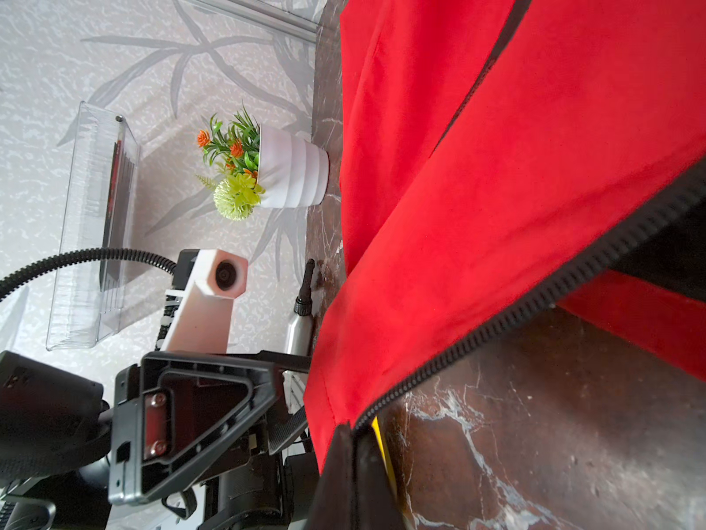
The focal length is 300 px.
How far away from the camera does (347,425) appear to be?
89 millimetres

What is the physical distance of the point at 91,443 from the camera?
0.19 m

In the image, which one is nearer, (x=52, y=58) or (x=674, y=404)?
(x=674, y=404)

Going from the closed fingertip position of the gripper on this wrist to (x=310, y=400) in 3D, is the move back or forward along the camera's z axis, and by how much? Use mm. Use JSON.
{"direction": "forward", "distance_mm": 65}

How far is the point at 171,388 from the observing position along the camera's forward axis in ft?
0.51

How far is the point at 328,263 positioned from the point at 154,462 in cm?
35.9

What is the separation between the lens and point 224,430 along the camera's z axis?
142 mm

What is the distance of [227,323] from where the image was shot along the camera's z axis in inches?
8.83

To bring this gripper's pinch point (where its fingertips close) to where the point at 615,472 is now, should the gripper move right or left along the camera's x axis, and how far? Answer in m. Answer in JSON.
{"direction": "right", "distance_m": 0.111}

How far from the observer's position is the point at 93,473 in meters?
0.20

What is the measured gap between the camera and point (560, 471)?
0.14 meters

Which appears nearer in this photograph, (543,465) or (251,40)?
(543,465)

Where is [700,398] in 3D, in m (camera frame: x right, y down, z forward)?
(0.120, 0.043, 0.103)

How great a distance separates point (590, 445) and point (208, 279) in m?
0.23

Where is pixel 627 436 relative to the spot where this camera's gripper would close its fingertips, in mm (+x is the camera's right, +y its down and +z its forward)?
(113, 13, 26)

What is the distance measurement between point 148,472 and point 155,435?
0.048 feet

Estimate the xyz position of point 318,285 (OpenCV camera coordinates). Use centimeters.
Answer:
(-6.3, 3.4, 53.5)

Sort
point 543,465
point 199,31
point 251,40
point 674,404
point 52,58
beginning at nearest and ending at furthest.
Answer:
point 674,404 → point 543,465 → point 52,58 → point 199,31 → point 251,40

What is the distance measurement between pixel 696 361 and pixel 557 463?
0.245 ft

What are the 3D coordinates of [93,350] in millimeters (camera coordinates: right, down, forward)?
(-482, 147, 544)

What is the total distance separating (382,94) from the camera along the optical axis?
0.729 ft

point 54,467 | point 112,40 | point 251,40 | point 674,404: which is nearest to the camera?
point 674,404

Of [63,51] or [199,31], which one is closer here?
[63,51]

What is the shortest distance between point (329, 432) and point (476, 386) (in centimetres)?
10.6

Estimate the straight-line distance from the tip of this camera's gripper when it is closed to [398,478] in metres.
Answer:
0.22

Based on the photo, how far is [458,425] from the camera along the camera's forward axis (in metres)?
0.20

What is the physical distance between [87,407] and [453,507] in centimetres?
25.1
